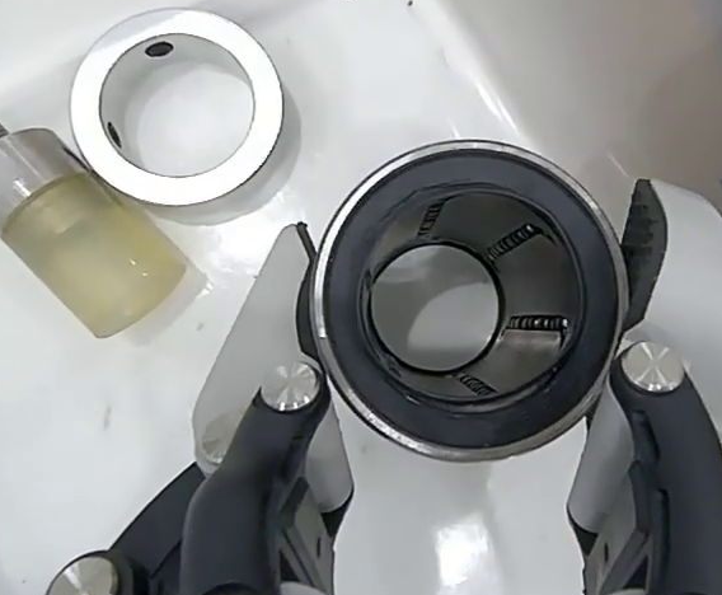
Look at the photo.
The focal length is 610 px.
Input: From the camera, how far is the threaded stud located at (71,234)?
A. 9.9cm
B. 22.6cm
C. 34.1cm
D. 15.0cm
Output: D
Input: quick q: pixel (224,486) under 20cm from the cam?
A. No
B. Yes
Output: B
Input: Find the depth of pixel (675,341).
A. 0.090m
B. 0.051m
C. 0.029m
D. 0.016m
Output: A
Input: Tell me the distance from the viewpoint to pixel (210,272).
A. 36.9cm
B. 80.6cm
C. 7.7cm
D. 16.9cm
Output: D
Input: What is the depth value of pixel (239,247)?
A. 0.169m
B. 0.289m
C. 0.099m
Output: A
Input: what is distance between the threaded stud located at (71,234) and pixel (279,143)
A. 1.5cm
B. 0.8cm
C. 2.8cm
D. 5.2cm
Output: D
